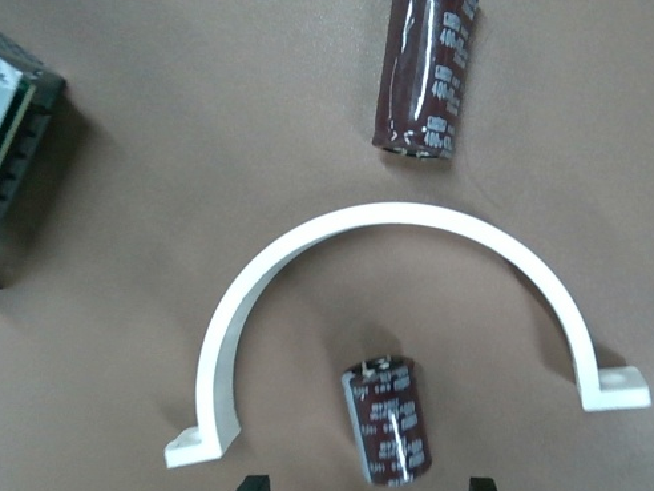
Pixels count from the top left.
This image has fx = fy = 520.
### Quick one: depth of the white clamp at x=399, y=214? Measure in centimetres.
That's 18.9 centimetres.

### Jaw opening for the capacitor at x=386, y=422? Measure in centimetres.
Probably around 2.8 centimetres.

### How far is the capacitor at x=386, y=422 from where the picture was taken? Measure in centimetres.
Approximately 20.2 centimetres.

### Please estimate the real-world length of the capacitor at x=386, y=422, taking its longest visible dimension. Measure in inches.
My estimate is 2.0 inches.

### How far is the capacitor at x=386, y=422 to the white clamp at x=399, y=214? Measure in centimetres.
Around 8.0 centimetres, point to point.

